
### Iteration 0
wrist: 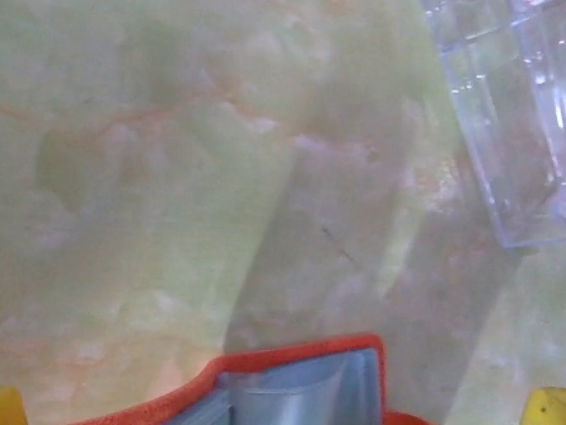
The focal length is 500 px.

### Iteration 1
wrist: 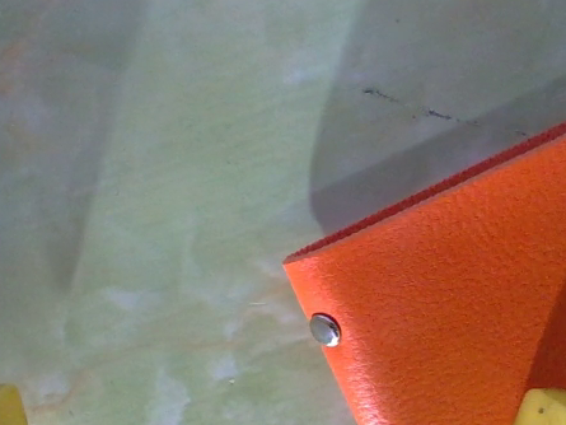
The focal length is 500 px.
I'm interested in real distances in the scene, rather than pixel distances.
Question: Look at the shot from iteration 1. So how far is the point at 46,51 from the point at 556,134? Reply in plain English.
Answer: 10.0 cm

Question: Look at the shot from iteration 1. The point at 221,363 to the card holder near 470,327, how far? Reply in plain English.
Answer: My estimate is 4.8 cm.


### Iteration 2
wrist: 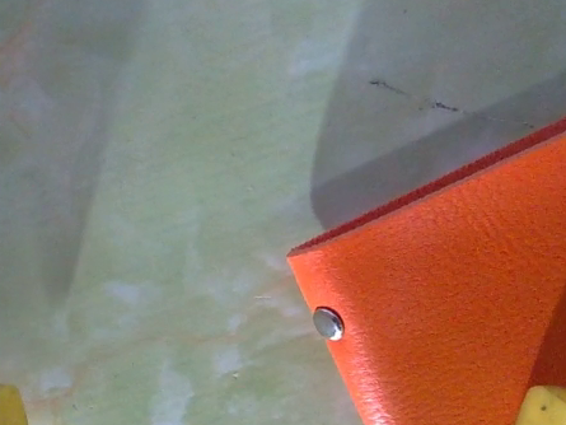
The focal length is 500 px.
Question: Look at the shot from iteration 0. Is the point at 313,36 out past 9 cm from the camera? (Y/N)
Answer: Y.

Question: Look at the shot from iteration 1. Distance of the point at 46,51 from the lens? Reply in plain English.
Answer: The point at 46,51 sits about 9.6 cm away.

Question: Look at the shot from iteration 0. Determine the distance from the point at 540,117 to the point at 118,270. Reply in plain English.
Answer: About 21.3 cm.

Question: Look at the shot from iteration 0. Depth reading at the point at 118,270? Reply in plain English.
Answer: The depth is 13.1 cm.

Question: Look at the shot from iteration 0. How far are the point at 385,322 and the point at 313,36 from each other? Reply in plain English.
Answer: I get 11.0 cm.

